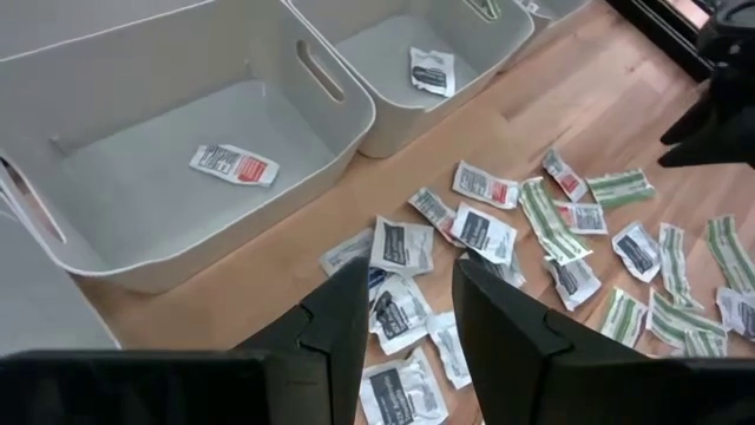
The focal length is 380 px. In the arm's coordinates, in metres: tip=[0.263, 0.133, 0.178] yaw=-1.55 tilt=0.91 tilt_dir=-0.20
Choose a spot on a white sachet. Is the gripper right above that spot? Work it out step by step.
White sachet: pixel (402, 243)
Spot straight below the gripper: (323, 372)
Gap right in the image ~ 0.053 m
Gap up in the image ~ 0.097 m
Image right, in the arm's axes = (cos(yaw), sin(yaw)) = (cos(-1.55), sin(-1.55)) = (0.021, -1.000)
Image up, in the arm's axes = (-sin(yaw), cos(yaw)) = (1.000, 0.021)
Move = gap right * image right + gap up * image up = 0.053 * (0.021, -1.000) + 0.097 * (1.000, 0.021) = (0.098, -0.051) m
New position = tip + move = (0.263, 0.133) + (0.098, -0.051) = (0.361, 0.082) m
Distance to move = sqrt(0.098**2 + (-0.051)**2) = 0.110 m
Lined up (within 0.02 m)? 0.110 >= 0.02, so no
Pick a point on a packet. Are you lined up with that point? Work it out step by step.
Packet: pixel (244, 169)
Spot straight below the gripper: (323, 372)
Gap right in the image ~ -0.075 m
Gap up in the image ~ 0.143 m
Image right, in the arm's axes = (cos(yaw), sin(yaw)) = (cos(-1.55), sin(-1.55)) = (0.021, -1.000)
Image up, in the arm's axes = (-sin(yaw), cos(yaw)) = (1.000, 0.021)
Move = gap right * image right + gap up * image up = -0.075 * (0.021, -1.000) + 0.143 * (1.000, 0.021) = (0.141, 0.078) m
New position = tip + move = (0.263, 0.133) + (0.141, 0.078) = (0.404, 0.211) m
Distance to move = sqrt(0.141**2 + 0.078**2) = 0.161 m
Lined up (within 0.02 m)? 0.161 >= 0.02, so no
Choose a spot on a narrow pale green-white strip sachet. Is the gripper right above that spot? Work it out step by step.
Narrow pale green-white strip sachet: pixel (619, 189)
Spot straight below the gripper: (323, 372)
Gap right in the image ~ 0.295 m
Gap up in the image ~ 0.189 m
Image right, in the arm's axes = (cos(yaw), sin(yaw)) = (cos(-1.55), sin(-1.55)) = (0.021, -1.000)
Image up, in the arm's axes = (-sin(yaw), cos(yaw)) = (1.000, 0.021)
Move = gap right * image right + gap up * image up = 0.295 * (0.021, -1.000) + 0.189 * (1.000, 0.021) = (0.195, -0.291) m
New position = tip + move = (0.263, 0.133) + (0.195, -0.291) = (0.458, -0.158) m
Distance to move = sqrt(0.195**2 + (-0.291)**2) = 0.350 m
Lined up (within 0.02 m)? 0.350 >= 0.02, so no
